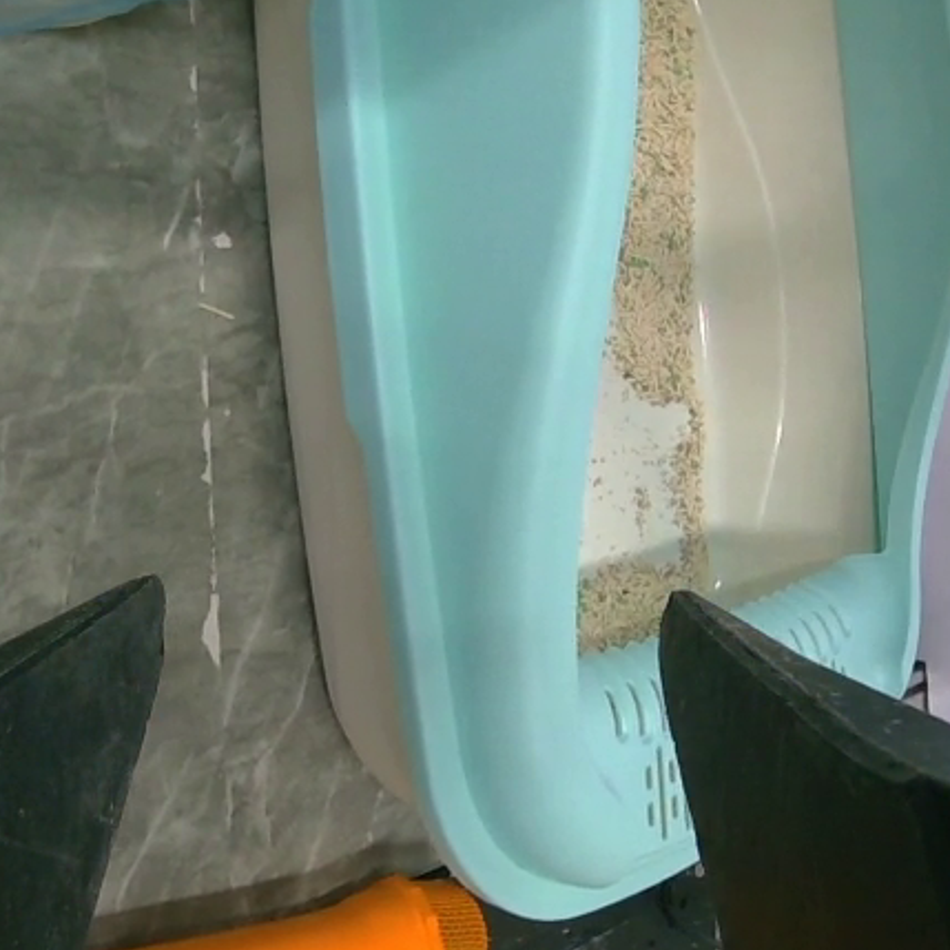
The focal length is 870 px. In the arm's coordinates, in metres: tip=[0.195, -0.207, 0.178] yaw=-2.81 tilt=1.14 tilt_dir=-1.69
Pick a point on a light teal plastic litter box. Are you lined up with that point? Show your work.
Light teal plastic litter box: at (450, 107)
Going straight down, the gripper lands at: (60, 582)
Offset right in the picture: about 0.052 m
Offset up in the picture: about 0.128 m
Picture right, in the arm's axes = (cos(yaw), sin(yaw)) = (cos(-2.81), sin(-2.81)) = (-0.946, -0.326)
Picture up, in the arm's axes = (-sin(yaw), cos(yaw)) = (0.326, -0.946)
Move = offset right * picture right + offset up * picture up = 0.052 * (-0.946, -0.326) + 0.128 * (0.326, -0.946) = (-0.007, -0.138) m
New position = tip + move = (0.195, -0.207) + (-0.007, -0.138) = (0.188, -0.345) m
Length of the move = sqrt((-0.007)^2 + (-0.138)^2) = 0.138 m
Lined up (within 0.02 m)? 0.138 >= 0.02, so no
